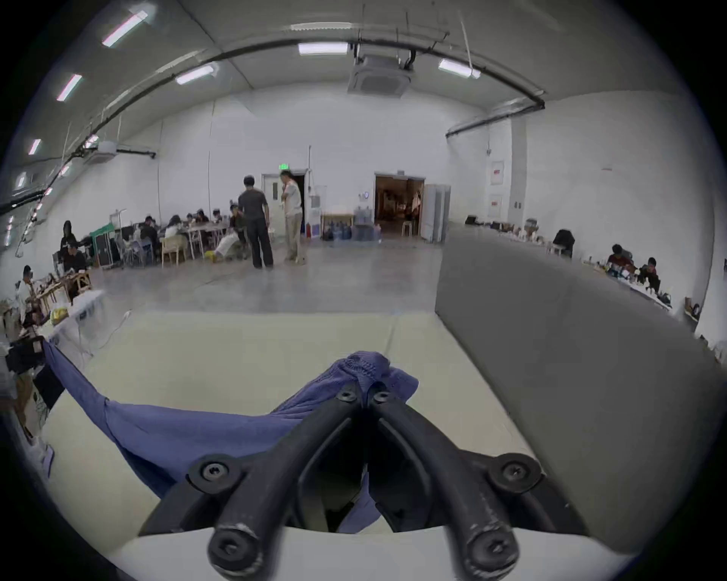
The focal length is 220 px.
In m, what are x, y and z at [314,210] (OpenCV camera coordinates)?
(-1.452, -2.410, 6.058)

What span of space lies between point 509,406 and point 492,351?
0.204 m

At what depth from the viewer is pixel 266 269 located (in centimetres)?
349.5

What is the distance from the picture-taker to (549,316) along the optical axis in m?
0.408

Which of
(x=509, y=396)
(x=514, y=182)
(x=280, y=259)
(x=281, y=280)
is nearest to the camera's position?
(x=509, y=396)

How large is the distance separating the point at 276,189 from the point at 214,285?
14.088ft

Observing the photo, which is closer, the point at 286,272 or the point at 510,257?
the point at 510,257

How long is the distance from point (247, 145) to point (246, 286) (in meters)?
5.425

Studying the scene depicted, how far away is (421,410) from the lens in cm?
58.2

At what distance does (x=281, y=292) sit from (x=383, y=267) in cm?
182.7

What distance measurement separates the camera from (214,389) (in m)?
0.595

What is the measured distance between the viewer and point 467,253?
0.810m

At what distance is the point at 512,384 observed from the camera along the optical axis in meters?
0.525

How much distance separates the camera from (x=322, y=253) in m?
4.557

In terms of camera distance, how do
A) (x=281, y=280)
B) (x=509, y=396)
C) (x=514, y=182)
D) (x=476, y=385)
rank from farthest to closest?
1. (x=514, y=182)
2. (x=281, y=280)
3. (x=476, y=385)
4. (x=509, y=396)

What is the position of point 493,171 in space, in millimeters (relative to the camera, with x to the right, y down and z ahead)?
(4504, -4132, 5811)

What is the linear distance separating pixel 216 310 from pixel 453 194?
7.321 meters

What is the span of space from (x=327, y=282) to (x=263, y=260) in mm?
1451

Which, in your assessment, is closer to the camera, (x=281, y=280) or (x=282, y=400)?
(x=282, y=400)

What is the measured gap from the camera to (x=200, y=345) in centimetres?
80.2

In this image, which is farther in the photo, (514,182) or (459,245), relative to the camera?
(514,182)

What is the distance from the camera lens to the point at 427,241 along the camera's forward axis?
21.098 ft

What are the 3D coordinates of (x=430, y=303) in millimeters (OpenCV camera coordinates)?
(794, 159, 2469)
